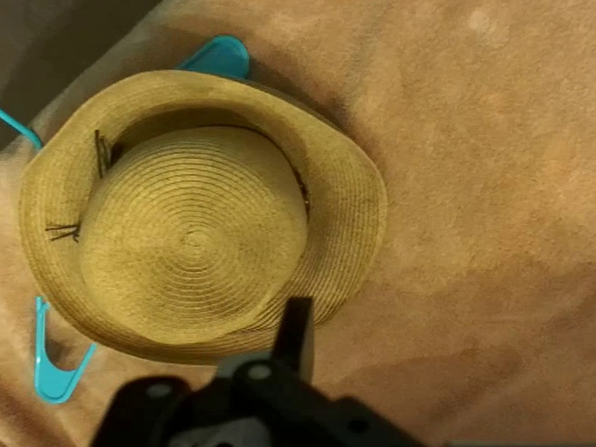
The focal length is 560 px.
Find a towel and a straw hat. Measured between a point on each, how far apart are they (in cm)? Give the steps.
Towel: pixel (594, 121), depth: about 47.6 cm
Straw hat: pixel (204, 196), depth: about 41.3 cm
Offset across the image: about 32.2 cm
Depth offset = 47.6 - 41.3 = 6.3 cm
Straight-line distance = sqrt(offset across the image^2 + depth offset^2) = sqrt(32.2^2 + 6.3^2) = 32.8 cm
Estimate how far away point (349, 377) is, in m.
0.603
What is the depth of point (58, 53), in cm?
132.4
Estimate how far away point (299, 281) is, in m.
0.537
